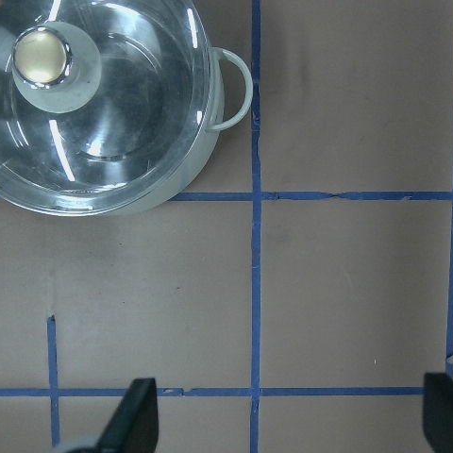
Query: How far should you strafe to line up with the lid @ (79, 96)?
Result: 0.146m left.
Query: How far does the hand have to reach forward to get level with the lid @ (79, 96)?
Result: Approx. 0.189m.
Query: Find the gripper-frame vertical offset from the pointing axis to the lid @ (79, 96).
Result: 0.136m up.
